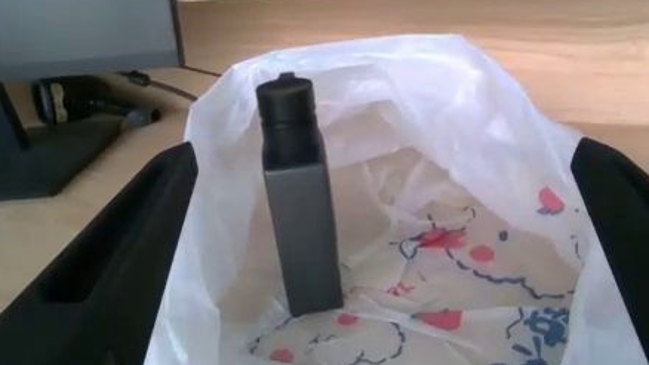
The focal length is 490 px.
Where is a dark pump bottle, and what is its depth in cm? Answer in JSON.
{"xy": [292, 144], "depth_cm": 27.1}
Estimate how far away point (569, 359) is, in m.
0.189
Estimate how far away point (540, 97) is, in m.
0.527
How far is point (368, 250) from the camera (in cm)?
35.5
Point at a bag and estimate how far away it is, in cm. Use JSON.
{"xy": [480, 330], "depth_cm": 28.0}
